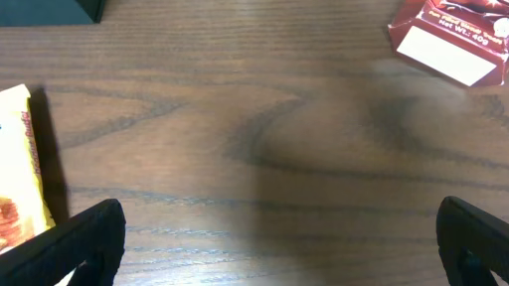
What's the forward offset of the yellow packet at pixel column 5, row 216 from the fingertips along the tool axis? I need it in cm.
5.8 cm.
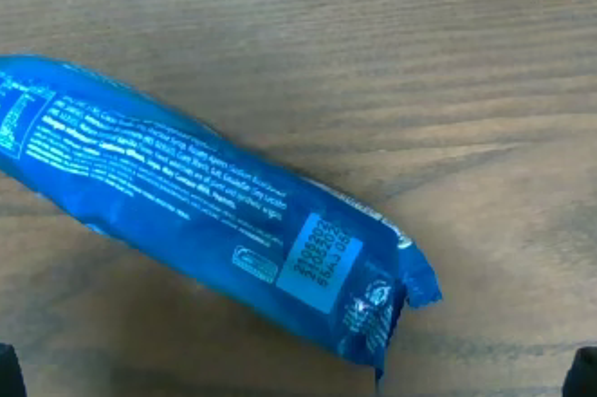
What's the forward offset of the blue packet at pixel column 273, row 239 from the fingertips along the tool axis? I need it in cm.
7.0 cm.
